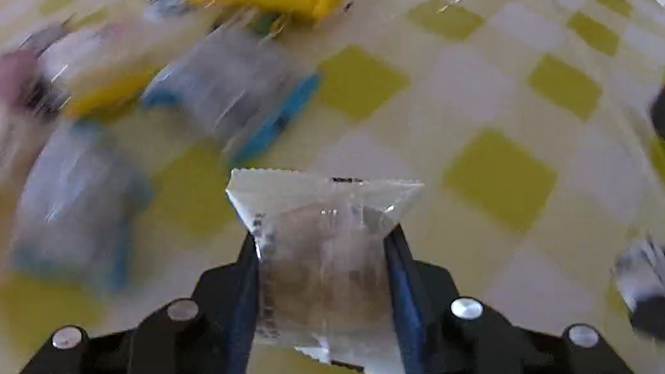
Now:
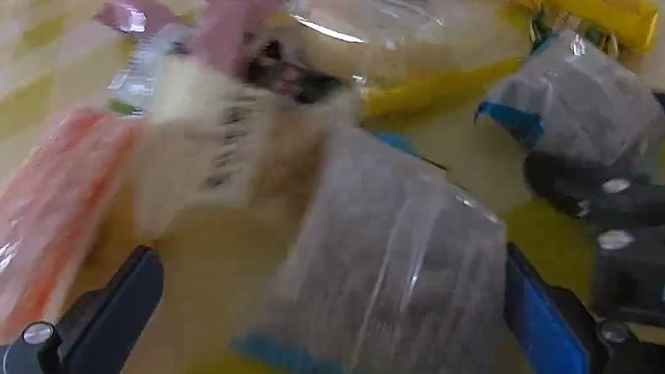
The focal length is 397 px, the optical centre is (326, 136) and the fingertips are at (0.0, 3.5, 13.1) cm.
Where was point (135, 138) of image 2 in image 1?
out of view
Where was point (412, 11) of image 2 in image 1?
[102, 40]
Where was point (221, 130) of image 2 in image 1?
out of view
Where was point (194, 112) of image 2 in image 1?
out of view
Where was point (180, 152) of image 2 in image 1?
out of view
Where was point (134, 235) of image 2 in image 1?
out of view
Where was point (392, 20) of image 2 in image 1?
[87, 52]
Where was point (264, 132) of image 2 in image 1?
[21, 138]
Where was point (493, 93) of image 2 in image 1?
[150, 85]
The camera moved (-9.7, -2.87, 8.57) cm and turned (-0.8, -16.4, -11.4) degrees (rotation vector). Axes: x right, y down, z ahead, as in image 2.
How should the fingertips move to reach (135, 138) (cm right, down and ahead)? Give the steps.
In image 1: out of view, so can't triangulate
Depth ≈ 12.1 cm
Right of the camera ≈ -6.4 cm
Down from the camera ≈ 0.0 cm
Offset = (right, down, depth) - fingertips = (-6.4, 0.0, 12.1) - (0.0, 3.5, 13.1) = (-6.4, -3.5, -1.0) cm
Would the fingertips close on that exact spot? no
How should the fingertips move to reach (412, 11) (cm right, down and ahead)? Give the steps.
In image 1: (102, 40)
Lens distortion: too large to triangulate
Depth ≈ 16.2 cm
Right of the camera ≈ 3.7 cm
Down from the camera ≈ -5.4 cm
Offset = (right, down, depth) - fingertips = (3.7, -5.4, 16.2) - (0.0, 3.5, 13.1) = (3.7, -8.9, 3.1) cm
Would the fingertips close on that exact spot? no
